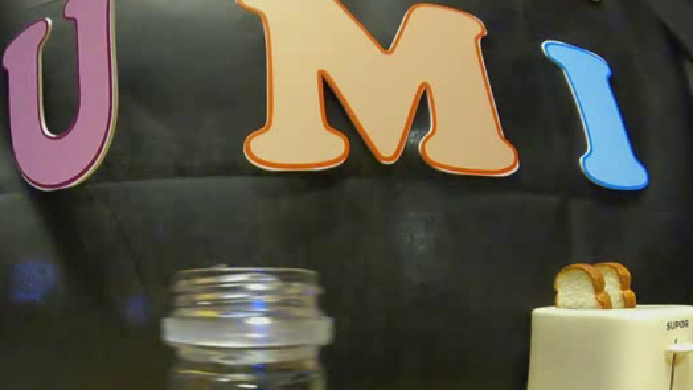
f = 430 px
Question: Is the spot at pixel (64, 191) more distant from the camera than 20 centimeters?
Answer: Yes

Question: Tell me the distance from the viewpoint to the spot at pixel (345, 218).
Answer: I'd say 46.7 centimeters.

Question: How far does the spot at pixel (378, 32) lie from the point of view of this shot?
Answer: Close to 52.6 centimeters.

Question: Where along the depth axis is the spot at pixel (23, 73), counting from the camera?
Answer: Roughly 43.8 centimeters.

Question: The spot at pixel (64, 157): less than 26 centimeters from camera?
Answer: No

